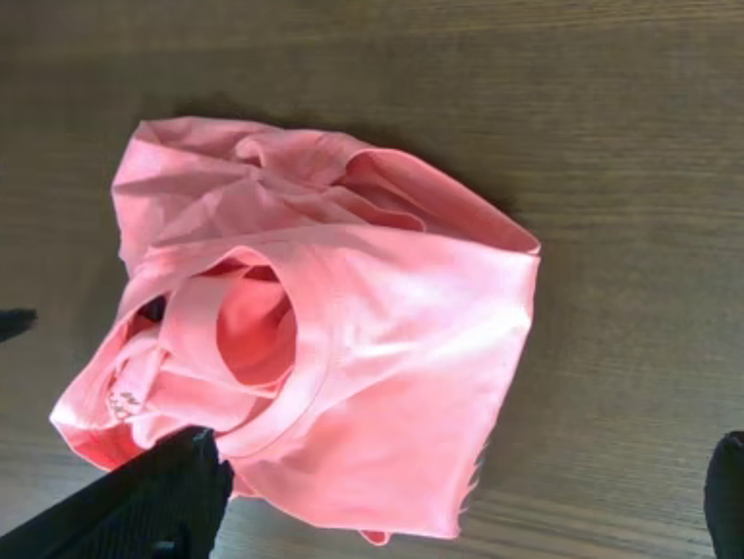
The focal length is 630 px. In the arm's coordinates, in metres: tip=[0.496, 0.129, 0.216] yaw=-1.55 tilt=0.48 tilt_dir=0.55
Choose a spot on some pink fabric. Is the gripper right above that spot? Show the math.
Pink fabric: pixel (339, 271)
Where the gripper would land: (580, 296)
Error right in the picture ≈ -0.089 m
Error up in the picture ≈ 0.016 m
Picture right, in the arm's axes = (cos(yaw), sin(yaw)) = (cos(-1.55), sin(-1.55)) = (0.021, -1.000)
Picture up, in the arm's axes = (-sin(yaw), cos(yaw)) = (1.000, 0.021)
Move = error right × picture right + error up × picture up = -0.089 × (0.021, -1.000) + 0.016 × (1.000, 0.021) = (0.014, 0.089) m
Target = tip + move = (0.496, 0.129) + (0.014, 0.089) = (0.510, 0.218) m
Distance to move = √(0.014² + 0.089²) = 0.090 m
Lined up (within 0.02 m)? 0.090 ≥ 0.02, so no
